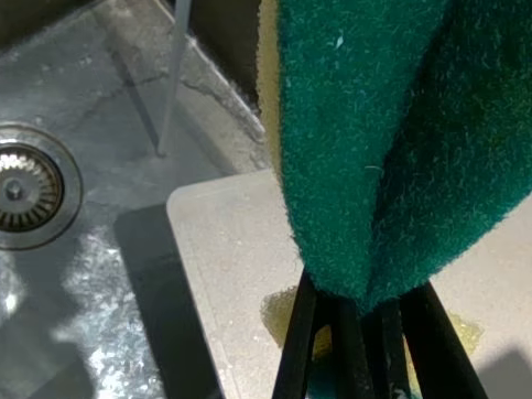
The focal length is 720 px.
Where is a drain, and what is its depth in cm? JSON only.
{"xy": [11, 170], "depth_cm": 63.3}
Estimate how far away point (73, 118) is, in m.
0.66
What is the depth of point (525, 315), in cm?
54.7
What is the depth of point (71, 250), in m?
0.64
